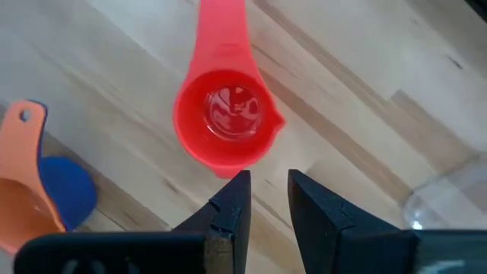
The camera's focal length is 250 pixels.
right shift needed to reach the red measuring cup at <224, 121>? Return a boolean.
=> False
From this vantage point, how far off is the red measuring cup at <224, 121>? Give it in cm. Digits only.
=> 21.9
